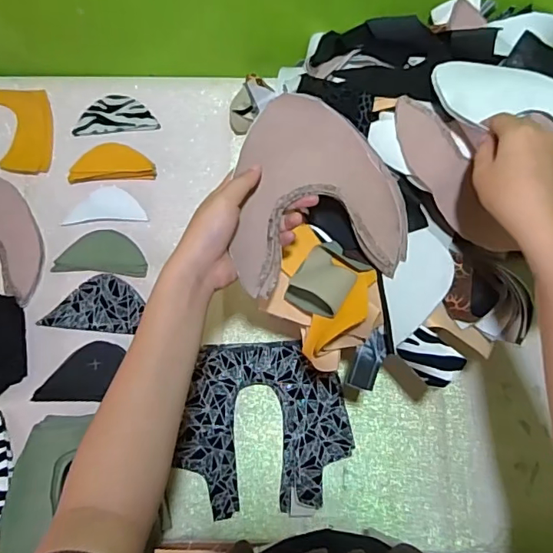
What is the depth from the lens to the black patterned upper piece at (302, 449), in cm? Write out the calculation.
Edges: (176, 442), (354, 442)
Real size across the view ≈ 19.8 cm
Apparent size = 354 − 176 = 178 px
Focal length ≈ 510 px
Distance = focal length × real size ÷ apparent size = 510 × 19.8 ÷ 178 = 56.7 cm
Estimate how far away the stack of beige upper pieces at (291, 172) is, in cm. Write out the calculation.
Edges: (269, 100), (269, 295)
Real size across the view ≈ 17.6 cm
Apparent size = 295 − 100 = 195 px
Distance = focal length × real size ÷ apparent size = 510 × 17.6 ÷ 195 = 46.0 cm
